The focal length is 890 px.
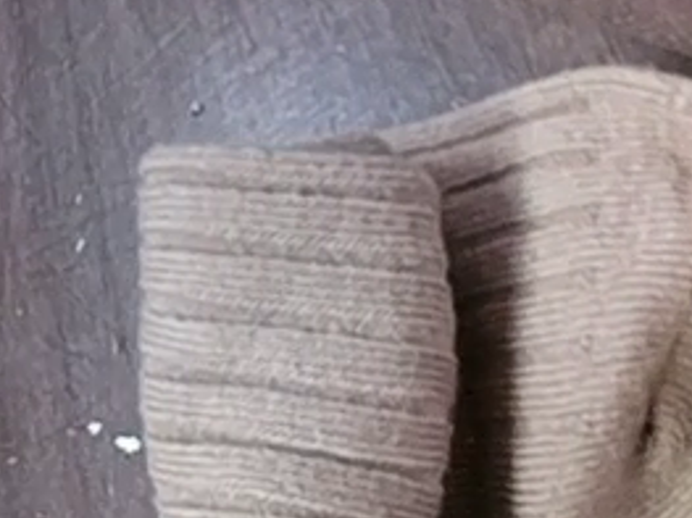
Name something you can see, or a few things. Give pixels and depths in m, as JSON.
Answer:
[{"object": "tan sock", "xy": [538, 398], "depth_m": 0.094}]

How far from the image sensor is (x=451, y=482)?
100 millimetres

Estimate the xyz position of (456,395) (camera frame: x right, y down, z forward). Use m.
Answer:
(0.012, 0.016, 0.100)

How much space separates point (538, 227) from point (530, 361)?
0.015m

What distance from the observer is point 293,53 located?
0.119m

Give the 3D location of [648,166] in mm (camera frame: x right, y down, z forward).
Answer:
(31, -9, 89)

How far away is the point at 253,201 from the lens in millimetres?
95

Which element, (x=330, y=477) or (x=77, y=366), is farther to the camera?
(x=77, y=366)

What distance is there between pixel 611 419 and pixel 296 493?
0.108 ft

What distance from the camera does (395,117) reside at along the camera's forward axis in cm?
11.1

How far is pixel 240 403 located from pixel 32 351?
0.066 meters

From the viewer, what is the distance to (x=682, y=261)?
0.284 ft

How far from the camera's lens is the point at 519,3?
0.103 meters

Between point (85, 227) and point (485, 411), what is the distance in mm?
71

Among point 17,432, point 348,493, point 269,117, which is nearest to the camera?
point 348,493

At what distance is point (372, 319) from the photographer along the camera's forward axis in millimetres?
90

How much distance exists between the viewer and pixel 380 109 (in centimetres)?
11.2

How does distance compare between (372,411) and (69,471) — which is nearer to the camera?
(372,411)
